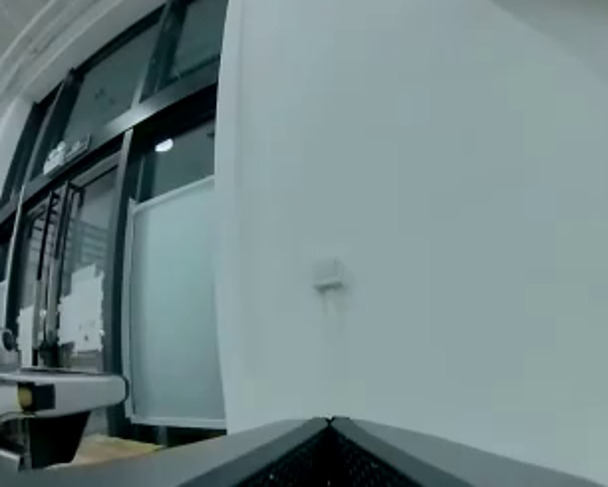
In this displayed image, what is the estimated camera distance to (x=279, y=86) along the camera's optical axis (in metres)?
1.129

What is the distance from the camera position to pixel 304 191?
0.942 metres

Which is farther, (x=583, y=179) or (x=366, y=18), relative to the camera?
(x=366, y=18)

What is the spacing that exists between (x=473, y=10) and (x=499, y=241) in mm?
983

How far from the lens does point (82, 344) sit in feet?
5.249

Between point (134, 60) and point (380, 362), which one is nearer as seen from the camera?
point (380, 362)

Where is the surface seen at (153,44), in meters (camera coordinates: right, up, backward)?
(-1.332, 1.754, -2.310)

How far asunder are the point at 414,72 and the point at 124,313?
70.46 inches

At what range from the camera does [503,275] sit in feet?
2.176

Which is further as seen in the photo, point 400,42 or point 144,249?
point 144,249

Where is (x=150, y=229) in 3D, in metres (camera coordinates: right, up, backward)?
(-0.895, 0.092, -1.673)

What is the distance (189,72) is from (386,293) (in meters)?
2.342

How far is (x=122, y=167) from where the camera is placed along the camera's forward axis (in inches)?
71.13

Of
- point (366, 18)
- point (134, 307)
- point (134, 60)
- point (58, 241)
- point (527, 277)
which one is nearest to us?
point (527, 277)

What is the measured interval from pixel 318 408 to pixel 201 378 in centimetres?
74.9

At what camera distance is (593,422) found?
0.461 metres

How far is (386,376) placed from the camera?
2.290 feet

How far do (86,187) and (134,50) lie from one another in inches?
65.07

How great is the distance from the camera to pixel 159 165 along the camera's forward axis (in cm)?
191.0

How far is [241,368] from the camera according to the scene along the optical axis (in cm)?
82.4

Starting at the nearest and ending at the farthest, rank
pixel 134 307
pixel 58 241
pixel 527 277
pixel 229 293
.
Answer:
pixel 527 277 < pixel 229 293 < pixel 134 307 < pixel 58 241

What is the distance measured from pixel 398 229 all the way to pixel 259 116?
0.694 metres

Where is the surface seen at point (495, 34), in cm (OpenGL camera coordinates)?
(68.4, 80.1, -87.9)
